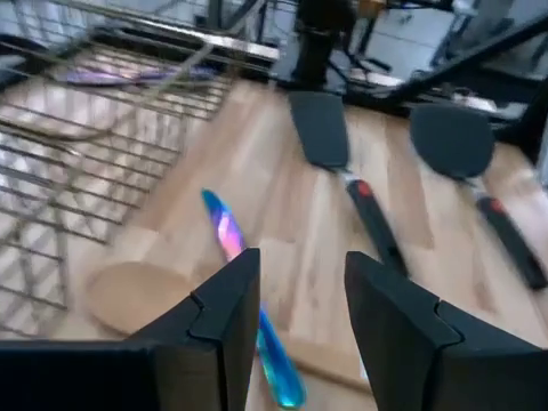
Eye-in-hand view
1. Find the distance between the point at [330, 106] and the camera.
0.516 m
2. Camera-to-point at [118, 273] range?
0.293 m
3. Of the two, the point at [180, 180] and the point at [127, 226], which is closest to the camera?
the point at [127, 226]
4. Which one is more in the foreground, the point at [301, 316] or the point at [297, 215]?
the point at [301, 316]
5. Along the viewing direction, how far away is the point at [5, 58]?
0.490 m
